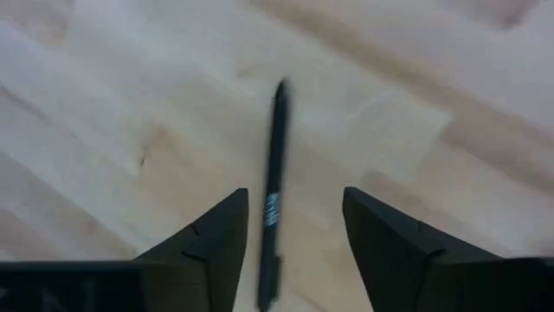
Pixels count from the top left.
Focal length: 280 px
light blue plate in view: No
the spot at pixel [538, 250] / the black pen at pixel [275, 174] distance: 142 millimeters
depth at the spot at pixel [176, 80]: 185 millimeters
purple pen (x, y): Purple pen not visible
estimated 3D distance, the spot at pixel [215, 159] to the spot at pixel [41, 26]: 165 millimeters
